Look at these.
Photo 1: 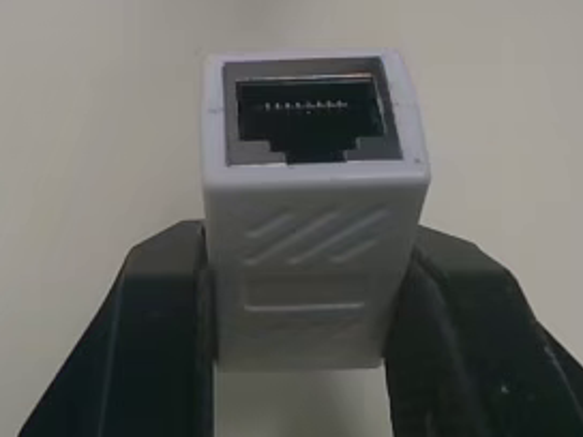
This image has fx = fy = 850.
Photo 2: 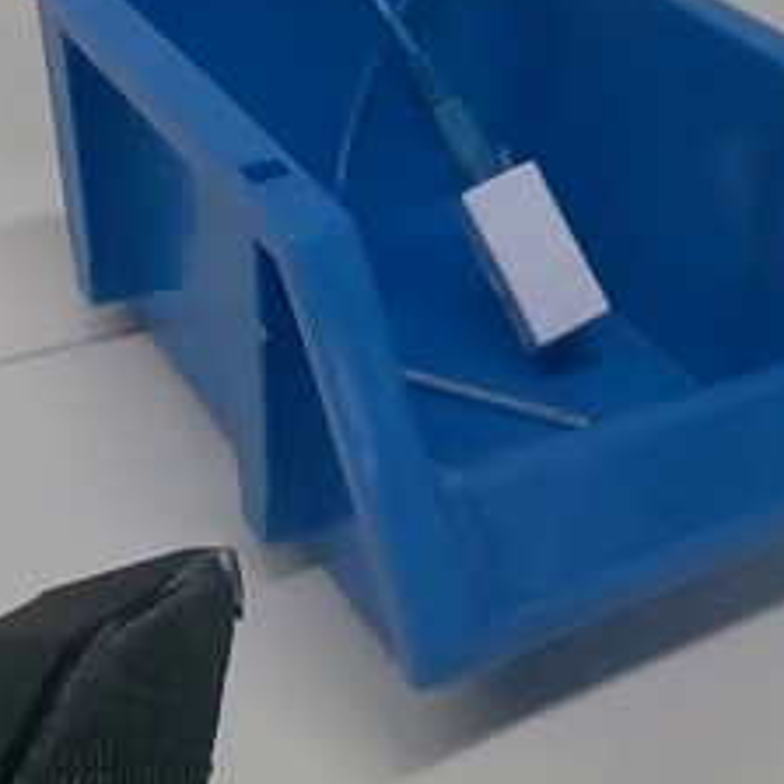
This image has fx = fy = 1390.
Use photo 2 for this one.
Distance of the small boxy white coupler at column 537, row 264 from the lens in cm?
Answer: 27.8cm
